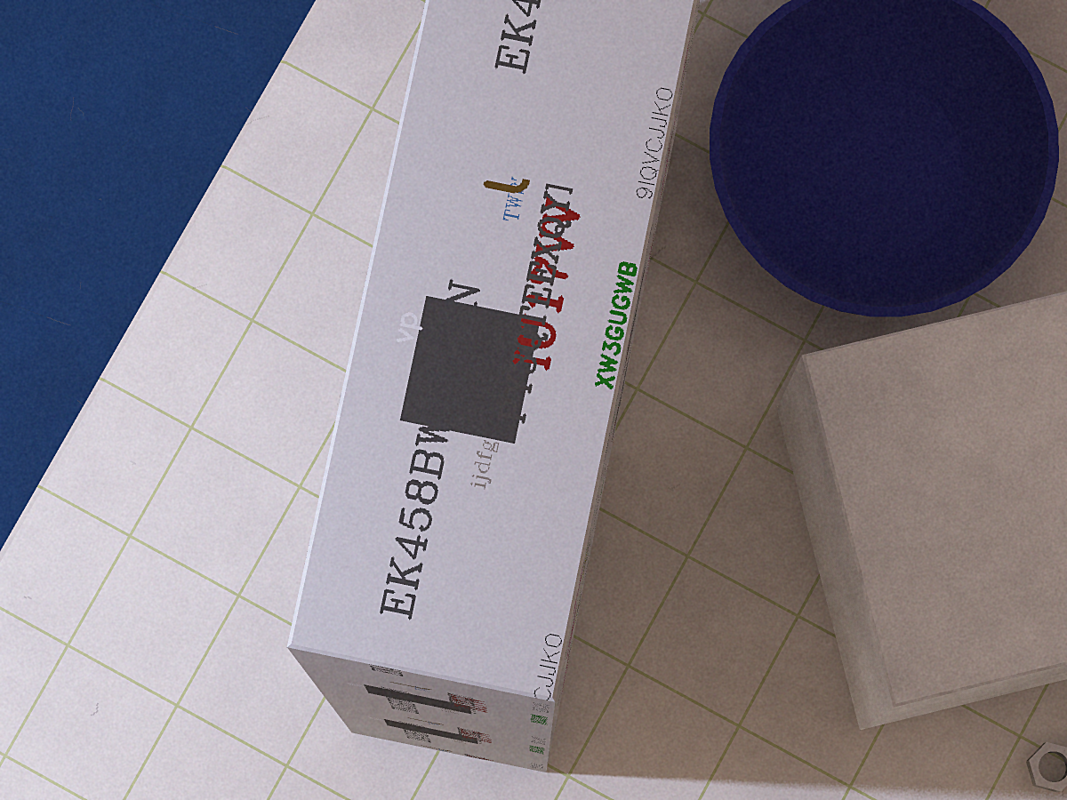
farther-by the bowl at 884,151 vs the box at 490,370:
11.9 inches
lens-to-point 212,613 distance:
41.4 inches
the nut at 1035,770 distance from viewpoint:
40.9 inches
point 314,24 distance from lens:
42.4 inches
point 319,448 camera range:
41.7 inches
